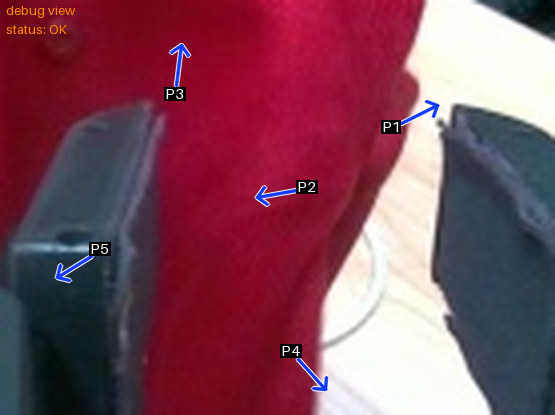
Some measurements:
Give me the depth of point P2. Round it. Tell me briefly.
Close to 14 cm.

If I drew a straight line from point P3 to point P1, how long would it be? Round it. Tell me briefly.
Close to 47 cm.

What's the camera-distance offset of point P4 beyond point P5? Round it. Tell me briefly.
Roughly 35 cm farther from the camera.

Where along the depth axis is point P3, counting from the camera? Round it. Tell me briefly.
Maybe 14 cm.

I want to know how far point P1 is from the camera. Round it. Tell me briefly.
Somewhere near 60 cm.

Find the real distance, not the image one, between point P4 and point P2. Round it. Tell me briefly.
Just about 29 cm.

